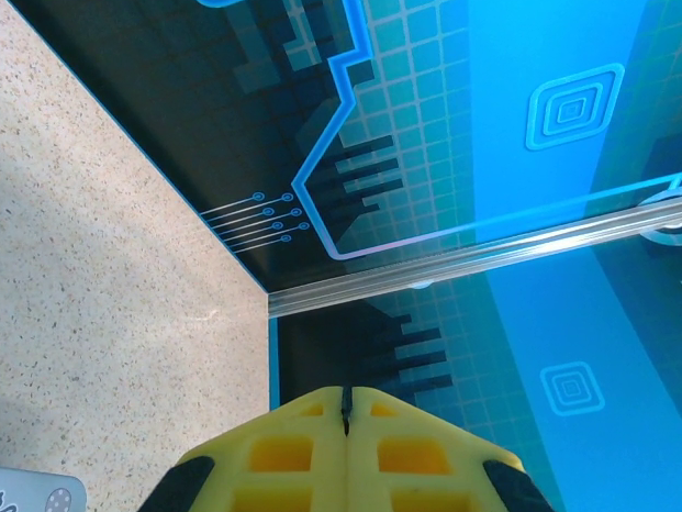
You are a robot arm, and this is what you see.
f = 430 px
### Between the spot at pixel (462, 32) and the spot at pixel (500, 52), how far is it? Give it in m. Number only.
0.057

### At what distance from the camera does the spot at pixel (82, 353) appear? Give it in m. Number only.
0.356

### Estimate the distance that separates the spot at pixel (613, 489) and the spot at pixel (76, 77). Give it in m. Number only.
0.827

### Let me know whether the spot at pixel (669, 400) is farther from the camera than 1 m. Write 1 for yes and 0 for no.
0

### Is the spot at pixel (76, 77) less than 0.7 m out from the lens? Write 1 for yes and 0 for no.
1

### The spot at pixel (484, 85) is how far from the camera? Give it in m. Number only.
0.526

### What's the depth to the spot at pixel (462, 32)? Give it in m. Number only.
0.467

